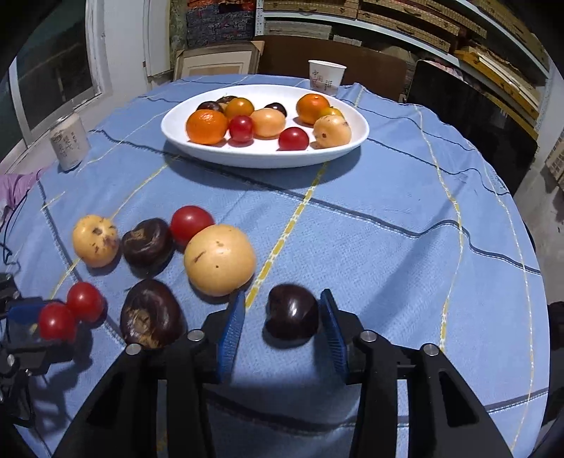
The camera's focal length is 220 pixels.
Ignore everything else; how wide is the dark purple fruit at (292, 311)? Give it in cm.
I'd say 2.7 centimetres.
Would you say the white plate at (264, 156) or the paper cup at (324, 77) is farther from the camera?
The paper cup, by depth.
Can you tell how far the dark purple fruit at (292, 311) is from the camera? Give it in cm.
Estimated at 9.9 centimetres.
